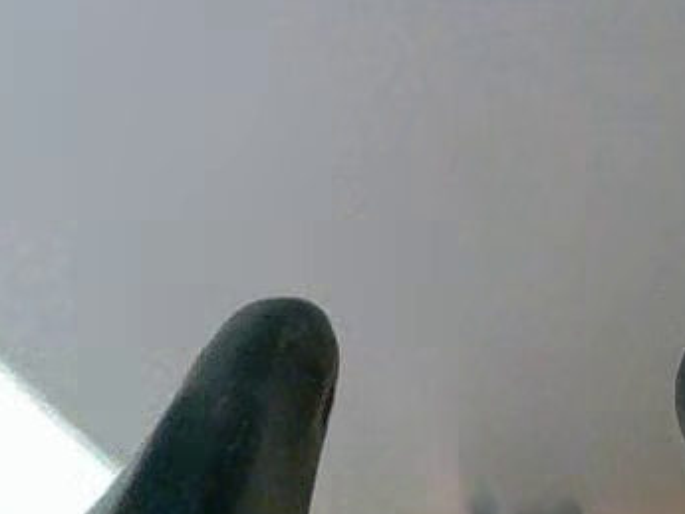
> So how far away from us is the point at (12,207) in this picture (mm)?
364 millimetres
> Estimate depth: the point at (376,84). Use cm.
31.0 centimetres
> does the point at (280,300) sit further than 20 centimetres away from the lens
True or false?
false
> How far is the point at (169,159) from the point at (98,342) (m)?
0.147 metres
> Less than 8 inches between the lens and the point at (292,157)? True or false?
false
